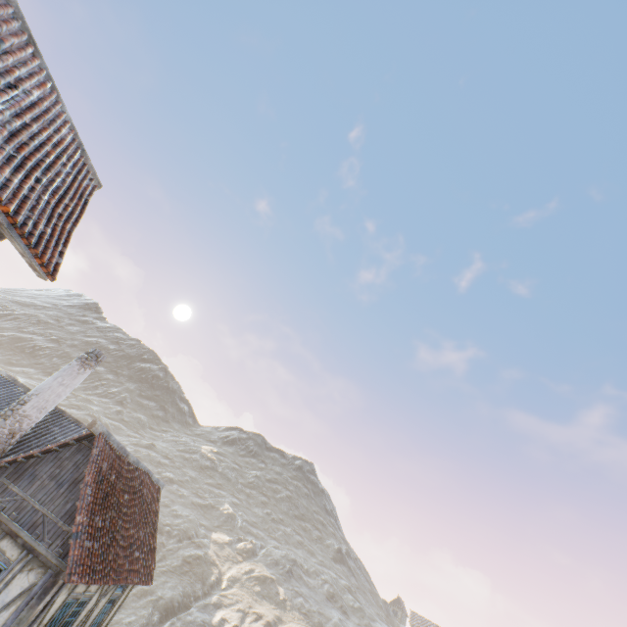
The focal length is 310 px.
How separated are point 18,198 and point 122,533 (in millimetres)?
11491

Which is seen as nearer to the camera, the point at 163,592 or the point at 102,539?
the point at 102,539

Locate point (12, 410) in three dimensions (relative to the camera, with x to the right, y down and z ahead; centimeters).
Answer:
(-971, 314, 1011)

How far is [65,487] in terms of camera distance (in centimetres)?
927

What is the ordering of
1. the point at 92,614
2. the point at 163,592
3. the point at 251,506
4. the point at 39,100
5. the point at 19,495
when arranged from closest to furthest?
the point at 39,100
the point at 19,495
the point at 92,614
the point at 163,592
the point at 251,506

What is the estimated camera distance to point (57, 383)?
432 inches

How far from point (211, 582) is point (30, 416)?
139 feet

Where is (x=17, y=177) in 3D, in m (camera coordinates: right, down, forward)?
(-4.95, -2.27, 5.24)

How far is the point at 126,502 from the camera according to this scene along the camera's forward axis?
1168 cm

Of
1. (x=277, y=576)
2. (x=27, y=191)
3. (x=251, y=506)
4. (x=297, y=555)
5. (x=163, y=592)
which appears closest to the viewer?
(x=27, y=191)

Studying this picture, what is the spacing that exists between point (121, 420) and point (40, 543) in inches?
3260

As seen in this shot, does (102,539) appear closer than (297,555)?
Yes

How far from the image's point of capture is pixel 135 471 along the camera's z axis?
41.8 ft

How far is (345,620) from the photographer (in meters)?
50.4

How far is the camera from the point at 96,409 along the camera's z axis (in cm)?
7431

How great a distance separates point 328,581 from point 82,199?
248ft

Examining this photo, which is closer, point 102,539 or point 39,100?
point 39,100

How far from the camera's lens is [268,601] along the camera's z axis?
42.6 metres

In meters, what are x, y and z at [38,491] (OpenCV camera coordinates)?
(-8.01, 5.18, 9.13)

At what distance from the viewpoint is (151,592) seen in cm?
3262

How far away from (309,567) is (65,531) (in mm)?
69416

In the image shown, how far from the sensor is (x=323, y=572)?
6356 centimetres

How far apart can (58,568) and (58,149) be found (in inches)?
409
